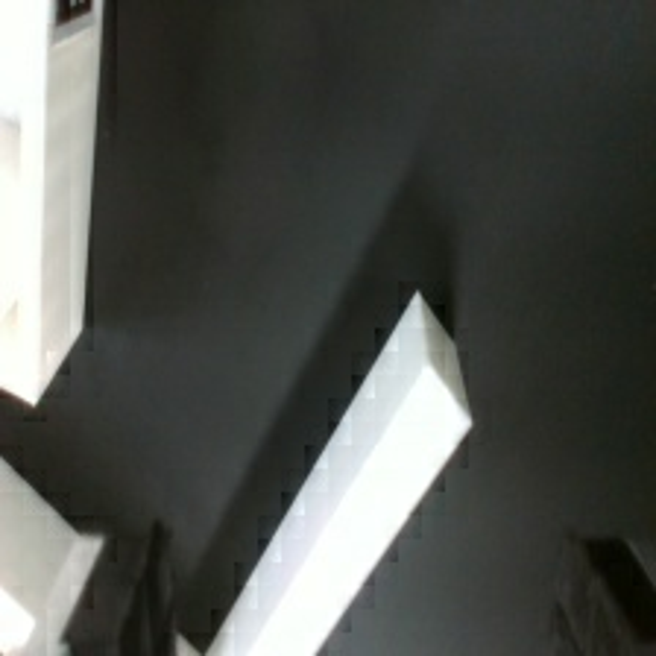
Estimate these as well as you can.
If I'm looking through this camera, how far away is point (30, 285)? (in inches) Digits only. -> 5.7
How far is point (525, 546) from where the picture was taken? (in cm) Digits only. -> 20.5
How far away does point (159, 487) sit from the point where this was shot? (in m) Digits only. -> 0.202
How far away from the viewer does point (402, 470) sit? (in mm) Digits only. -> 163
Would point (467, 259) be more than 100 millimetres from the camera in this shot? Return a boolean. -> true
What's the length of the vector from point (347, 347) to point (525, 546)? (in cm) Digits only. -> 9.7
